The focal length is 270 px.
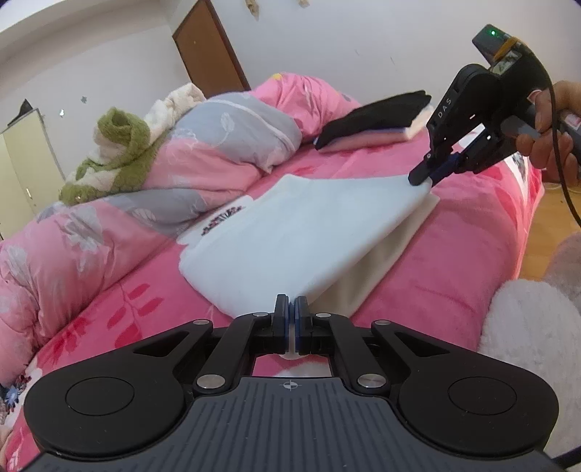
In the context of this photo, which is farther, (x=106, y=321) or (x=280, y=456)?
(x=106, y=321)

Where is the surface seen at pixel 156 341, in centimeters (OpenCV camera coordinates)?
(-4.7, 3.5, 8.1)

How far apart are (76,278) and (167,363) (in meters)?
0.509

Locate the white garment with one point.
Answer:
[309, 225]

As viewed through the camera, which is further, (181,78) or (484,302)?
(181,78)

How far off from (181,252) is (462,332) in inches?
19.03

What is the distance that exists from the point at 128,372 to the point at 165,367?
1.2cm

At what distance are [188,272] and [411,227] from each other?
282mm

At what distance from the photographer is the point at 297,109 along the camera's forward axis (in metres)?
0.798

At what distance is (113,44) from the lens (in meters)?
1.767

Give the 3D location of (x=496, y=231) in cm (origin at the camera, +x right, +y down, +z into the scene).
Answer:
(20.4, -0.7, 21.4)

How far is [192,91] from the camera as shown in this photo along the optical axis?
63.5cm

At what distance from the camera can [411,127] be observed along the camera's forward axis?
1.763ft

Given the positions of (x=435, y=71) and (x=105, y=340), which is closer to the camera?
(x=105, y=340)

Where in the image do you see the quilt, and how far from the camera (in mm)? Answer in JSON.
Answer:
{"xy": [203, 153], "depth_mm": 569}

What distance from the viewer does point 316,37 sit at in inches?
54.33

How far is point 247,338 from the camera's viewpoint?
0.089 metres

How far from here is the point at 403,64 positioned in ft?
3.869

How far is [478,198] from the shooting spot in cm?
26.0
